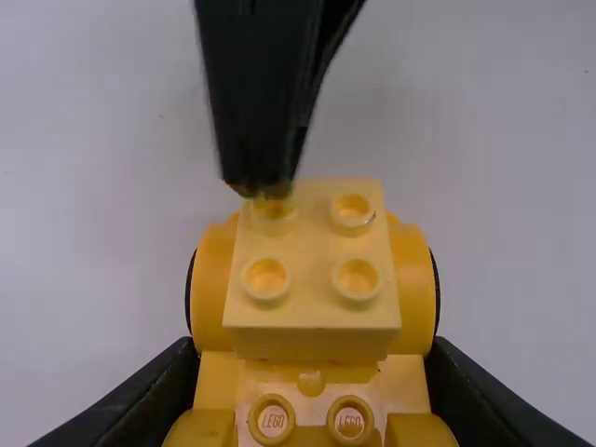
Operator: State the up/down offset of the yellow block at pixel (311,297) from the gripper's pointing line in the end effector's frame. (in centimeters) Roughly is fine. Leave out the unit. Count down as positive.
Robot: -3
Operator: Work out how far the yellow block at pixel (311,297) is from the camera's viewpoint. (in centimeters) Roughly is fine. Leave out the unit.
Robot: 7
